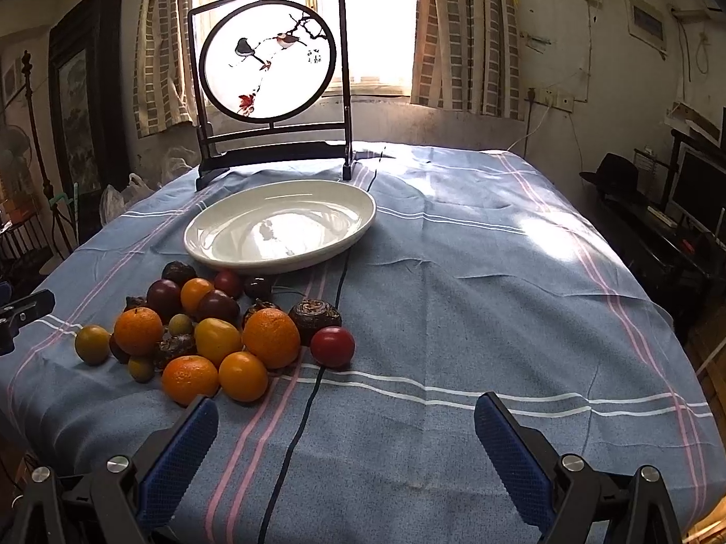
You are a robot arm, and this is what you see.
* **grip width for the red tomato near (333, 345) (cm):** 3.3
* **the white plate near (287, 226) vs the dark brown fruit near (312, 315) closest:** dark brown fruit
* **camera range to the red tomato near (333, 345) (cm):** 23.0
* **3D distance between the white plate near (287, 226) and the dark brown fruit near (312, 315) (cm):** 21.0
